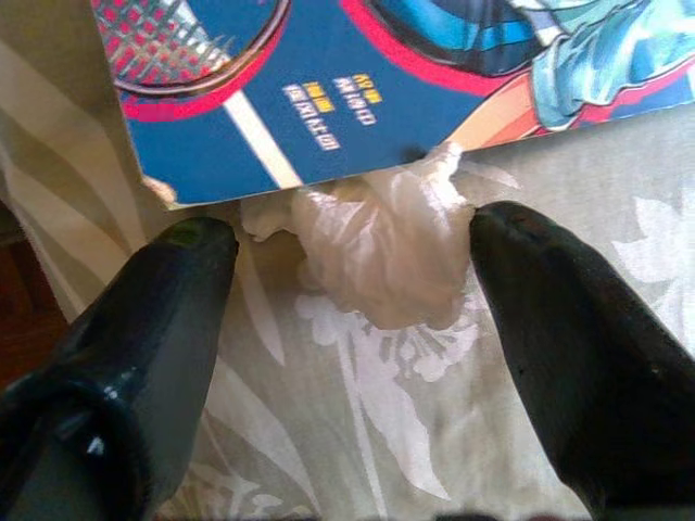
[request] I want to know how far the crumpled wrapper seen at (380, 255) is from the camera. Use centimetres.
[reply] 9.4
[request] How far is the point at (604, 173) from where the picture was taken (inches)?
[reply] 5.2
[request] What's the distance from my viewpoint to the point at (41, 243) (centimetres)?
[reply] 10.5
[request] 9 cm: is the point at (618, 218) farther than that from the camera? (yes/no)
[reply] yes
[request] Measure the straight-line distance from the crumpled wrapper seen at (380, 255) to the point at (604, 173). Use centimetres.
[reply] 8.6
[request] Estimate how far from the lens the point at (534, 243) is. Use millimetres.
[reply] 74
